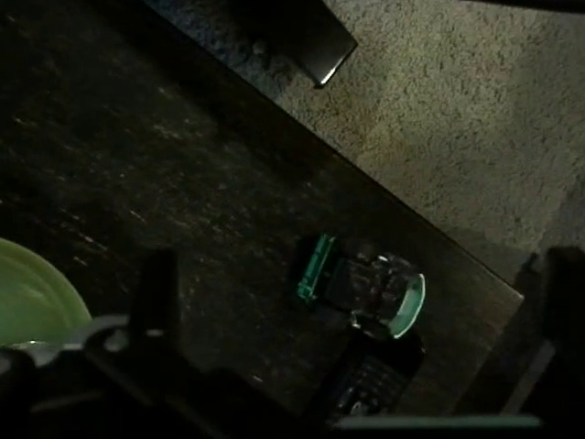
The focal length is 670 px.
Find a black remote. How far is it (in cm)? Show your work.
Pixel: (376, 366)
Edge pixels: (338, 360), (398, 399)
Size in pixels = sqrt((398 - 338)^2 + (399 - 360)^2) = 72 px
Actual size: about 5.6 cm
Depth = focal length * actual size / size in pixels = 670 * 5.6 / 72 = 52.1 cm
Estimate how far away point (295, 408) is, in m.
0.523
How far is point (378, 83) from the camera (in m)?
0.930
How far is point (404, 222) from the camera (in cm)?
52.6
